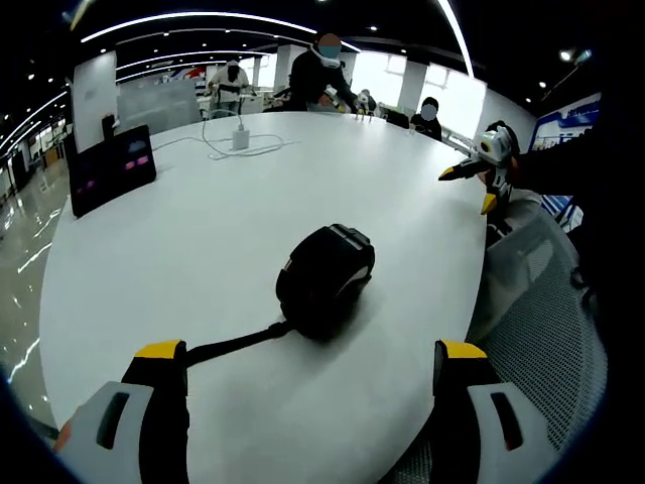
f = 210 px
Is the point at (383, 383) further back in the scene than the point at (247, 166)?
No
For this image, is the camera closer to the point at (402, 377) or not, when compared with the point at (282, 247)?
Yes
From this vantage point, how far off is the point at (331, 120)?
1.100 metres
